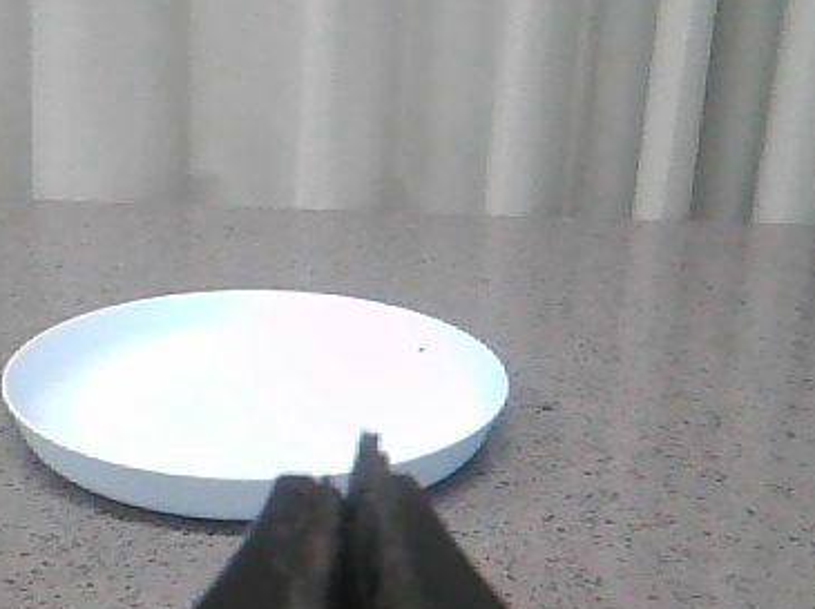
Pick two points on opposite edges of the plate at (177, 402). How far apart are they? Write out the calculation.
Physical size ≈ 17.2 cm
Edges: (7, 404), (503, 404)
Size in pixels = 503 - 7 = 496 px
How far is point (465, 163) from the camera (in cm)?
76.3
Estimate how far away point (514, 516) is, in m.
0.350
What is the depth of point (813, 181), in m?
0.765
